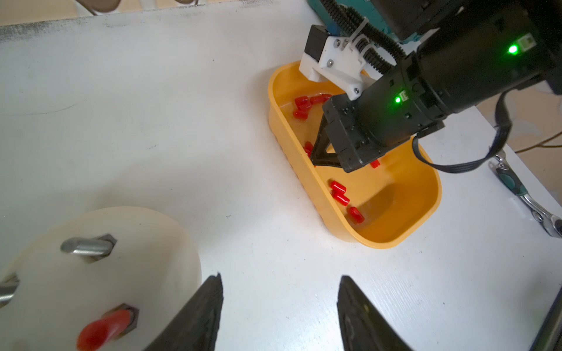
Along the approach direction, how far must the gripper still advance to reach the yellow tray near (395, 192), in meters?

About 0.195 m

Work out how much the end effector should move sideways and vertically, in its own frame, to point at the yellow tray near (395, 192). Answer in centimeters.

17.7 cm to the right and 7.0 cm down

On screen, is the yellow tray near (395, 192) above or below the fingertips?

Above

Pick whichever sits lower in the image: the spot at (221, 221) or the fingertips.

The fingertips

